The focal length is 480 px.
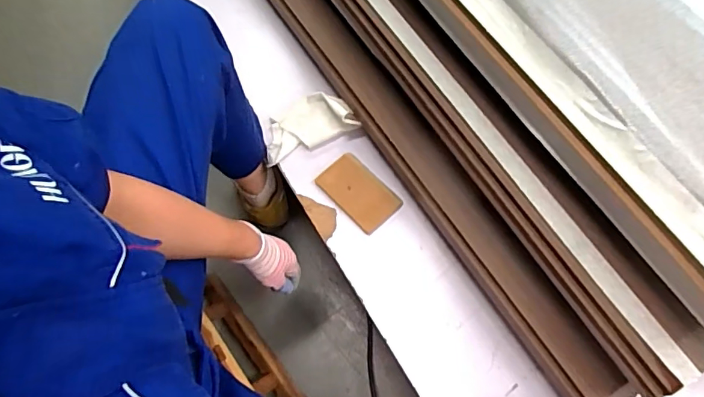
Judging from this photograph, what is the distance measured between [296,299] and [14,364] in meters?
0.67

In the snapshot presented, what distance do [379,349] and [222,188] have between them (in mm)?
445

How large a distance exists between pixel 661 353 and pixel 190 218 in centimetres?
51.4

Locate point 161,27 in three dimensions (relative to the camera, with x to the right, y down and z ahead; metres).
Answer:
(-0.235, -0.211, 0.592)

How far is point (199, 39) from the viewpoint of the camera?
2.037 feet

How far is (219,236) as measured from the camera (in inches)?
21.76

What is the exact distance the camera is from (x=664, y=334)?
503mm

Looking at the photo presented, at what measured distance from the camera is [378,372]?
819mm

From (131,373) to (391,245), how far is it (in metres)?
0.48

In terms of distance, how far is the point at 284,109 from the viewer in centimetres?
85.1

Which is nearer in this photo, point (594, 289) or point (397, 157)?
point (594, 289)

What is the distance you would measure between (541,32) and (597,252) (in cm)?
26.3

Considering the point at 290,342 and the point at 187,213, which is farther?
the point at 290,342

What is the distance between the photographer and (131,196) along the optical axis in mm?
463

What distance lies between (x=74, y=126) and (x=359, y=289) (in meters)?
0.45

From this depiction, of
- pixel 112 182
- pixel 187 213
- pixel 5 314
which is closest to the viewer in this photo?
pixel 5 314

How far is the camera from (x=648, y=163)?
484mm

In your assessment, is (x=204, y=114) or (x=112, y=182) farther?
(x=204, y=114)

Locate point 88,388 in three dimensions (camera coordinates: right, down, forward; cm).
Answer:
(-14.3, 10.3, 26.4)

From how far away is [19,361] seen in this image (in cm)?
23.4

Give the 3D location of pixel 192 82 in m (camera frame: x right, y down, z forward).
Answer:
(-0.206, -0.150, 0.619)

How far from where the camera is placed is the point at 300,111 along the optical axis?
2.745ft

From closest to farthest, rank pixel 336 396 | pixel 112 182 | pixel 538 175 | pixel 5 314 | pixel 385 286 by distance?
1. pixel 5 314
2. pixel 112 182
3. pixel 538 175
4. pixel 385 286
5. pixel 336 396
